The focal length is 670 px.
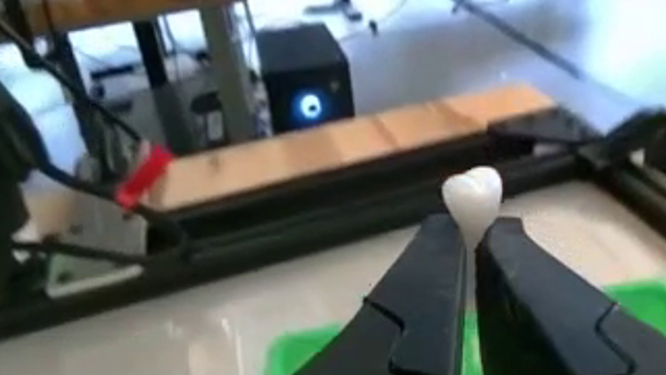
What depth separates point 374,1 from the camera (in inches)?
155.98

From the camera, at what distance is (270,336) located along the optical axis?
1.154 ft

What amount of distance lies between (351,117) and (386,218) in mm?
1457

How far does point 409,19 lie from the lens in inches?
147.58

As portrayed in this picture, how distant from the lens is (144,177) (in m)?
0.401

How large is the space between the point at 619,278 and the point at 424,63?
2.823 meters

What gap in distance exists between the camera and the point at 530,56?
2943mm

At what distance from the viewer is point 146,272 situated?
0.395 metres

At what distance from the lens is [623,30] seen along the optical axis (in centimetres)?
305.2

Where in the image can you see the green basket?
(658,313)

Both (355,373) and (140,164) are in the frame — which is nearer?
(355,373)

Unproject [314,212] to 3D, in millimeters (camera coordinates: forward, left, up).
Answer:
(426, 10, -15)

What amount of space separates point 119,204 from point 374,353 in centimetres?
36.9

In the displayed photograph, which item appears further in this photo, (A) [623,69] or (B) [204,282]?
(A) [623,69]

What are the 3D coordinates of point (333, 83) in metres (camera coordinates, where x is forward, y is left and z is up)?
(1.810, -0.004, 0.280)

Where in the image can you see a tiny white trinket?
(474, 195)

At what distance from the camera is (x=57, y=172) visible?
0.393 meters

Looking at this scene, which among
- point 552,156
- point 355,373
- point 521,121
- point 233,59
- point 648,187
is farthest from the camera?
point 233,59

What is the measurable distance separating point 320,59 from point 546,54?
1498mm
